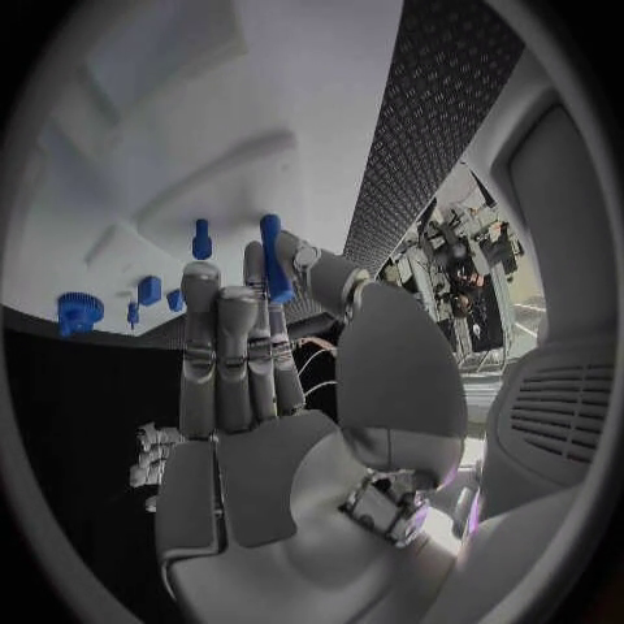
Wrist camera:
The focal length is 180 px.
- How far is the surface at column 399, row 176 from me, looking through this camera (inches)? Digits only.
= 4.9
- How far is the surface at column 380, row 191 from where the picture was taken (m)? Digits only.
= 0.141
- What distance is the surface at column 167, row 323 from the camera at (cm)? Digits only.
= 24.6
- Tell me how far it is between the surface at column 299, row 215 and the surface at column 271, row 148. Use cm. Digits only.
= 6.0
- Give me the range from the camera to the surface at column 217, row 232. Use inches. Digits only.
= 4.5
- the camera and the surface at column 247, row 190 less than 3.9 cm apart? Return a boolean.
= false
